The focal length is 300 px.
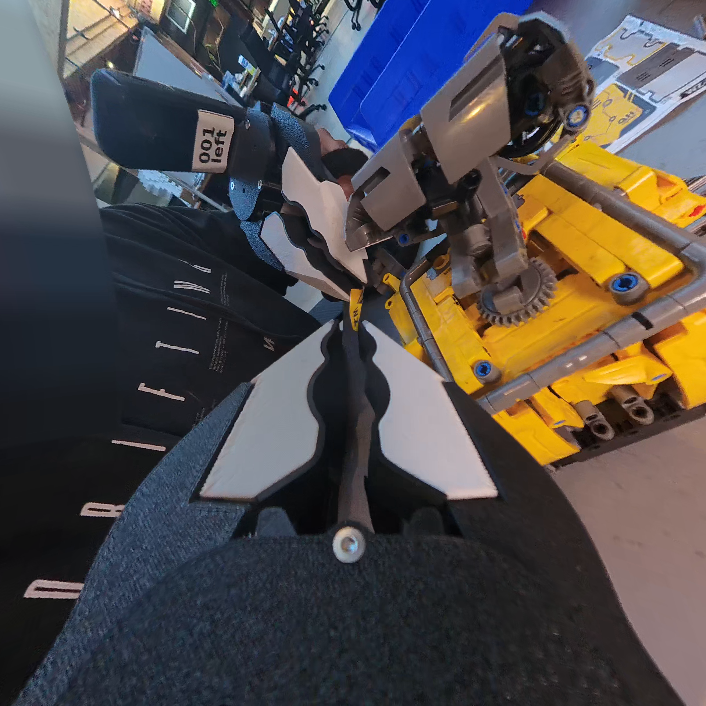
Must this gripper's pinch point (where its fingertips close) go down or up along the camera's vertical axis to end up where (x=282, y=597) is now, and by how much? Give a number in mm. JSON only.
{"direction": "down", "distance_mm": 52}

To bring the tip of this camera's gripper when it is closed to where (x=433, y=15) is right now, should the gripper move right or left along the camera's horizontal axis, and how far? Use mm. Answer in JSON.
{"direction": "right", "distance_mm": 91}

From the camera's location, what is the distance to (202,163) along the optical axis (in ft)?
0.693

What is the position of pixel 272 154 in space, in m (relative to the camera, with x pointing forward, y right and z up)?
(0.193, -0.053, 0.129)

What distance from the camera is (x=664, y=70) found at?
0.703 ft

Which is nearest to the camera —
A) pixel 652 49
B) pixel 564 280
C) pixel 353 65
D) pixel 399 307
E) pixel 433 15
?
pixel 564 280

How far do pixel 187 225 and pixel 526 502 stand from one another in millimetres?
452

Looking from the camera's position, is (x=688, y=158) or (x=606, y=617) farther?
(x=688, y=158)

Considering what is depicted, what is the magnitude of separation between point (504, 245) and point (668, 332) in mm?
57

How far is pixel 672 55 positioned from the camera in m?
0.215

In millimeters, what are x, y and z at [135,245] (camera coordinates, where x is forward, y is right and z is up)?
(319, -235, 116)

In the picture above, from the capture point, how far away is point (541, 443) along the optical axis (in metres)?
0.120

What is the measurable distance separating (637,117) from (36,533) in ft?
1.574

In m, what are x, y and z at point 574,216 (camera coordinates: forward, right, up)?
(0.108, 0.080, 0.050)

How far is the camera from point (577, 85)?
0.084 meters

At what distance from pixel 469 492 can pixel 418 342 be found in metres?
0.086

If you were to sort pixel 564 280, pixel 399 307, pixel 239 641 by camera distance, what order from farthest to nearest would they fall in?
pixel 399 307 > pixel 564 280 > pixel 239 641

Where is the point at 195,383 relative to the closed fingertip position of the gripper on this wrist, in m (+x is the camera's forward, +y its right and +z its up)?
(0.114, -0.142, -0.042)

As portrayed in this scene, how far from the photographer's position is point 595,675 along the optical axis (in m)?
0.039

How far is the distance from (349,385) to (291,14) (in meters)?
6.607

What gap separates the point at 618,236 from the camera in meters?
0.095

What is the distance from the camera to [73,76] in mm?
4237

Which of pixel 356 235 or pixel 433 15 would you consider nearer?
pixel 356 235

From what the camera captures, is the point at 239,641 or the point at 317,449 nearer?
the point at 239,641

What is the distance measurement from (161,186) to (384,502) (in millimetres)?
4972

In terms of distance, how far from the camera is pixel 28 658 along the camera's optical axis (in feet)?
0.528

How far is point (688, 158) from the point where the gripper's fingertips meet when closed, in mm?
239
